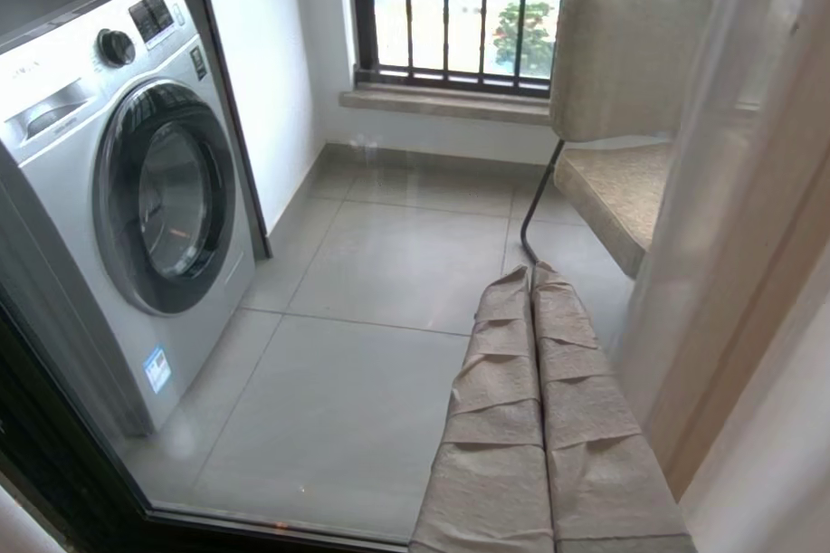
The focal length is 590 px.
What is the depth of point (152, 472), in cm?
118.4
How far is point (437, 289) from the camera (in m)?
1.60
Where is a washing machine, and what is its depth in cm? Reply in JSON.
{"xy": [62, 124], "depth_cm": 86.4}
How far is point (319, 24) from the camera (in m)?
1.72
